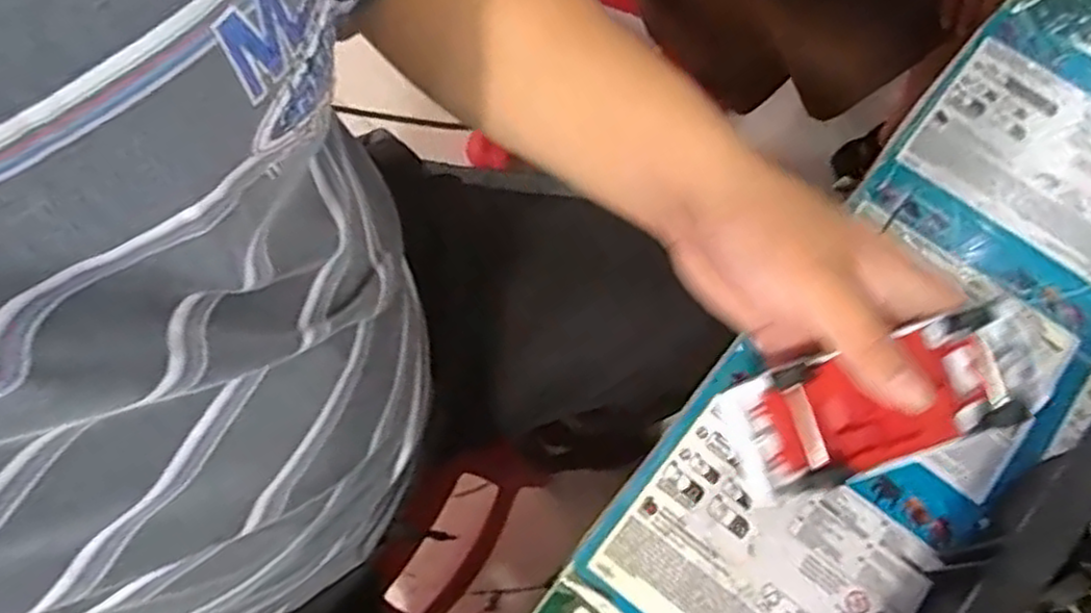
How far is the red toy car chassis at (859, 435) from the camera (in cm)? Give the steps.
Endpoints: (730, 448), (1041, 346)
Physical size: about 13.8 cm
Size in pixels = sqrt((1041 - 730)^2 + (448 - 346)^2) = 327 px
Focal length: about 740 px
Distance = focal length * physical size / size in pixels = 740 * 13.8 / 327 = 31.2 cm
